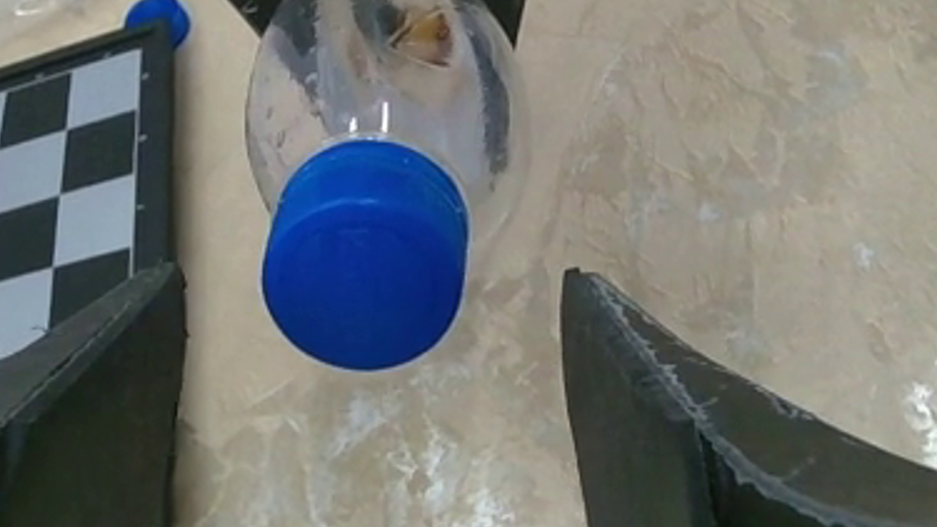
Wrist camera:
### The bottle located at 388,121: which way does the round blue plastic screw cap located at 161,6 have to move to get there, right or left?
right

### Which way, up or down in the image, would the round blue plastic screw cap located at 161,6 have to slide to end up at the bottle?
down

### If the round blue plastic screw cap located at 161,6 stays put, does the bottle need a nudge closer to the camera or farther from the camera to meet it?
farther

